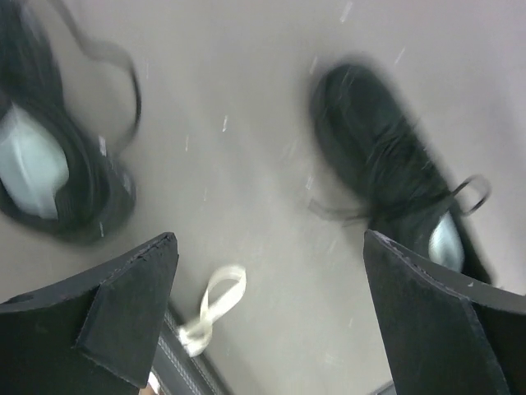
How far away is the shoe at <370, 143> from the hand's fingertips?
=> 0.200 m
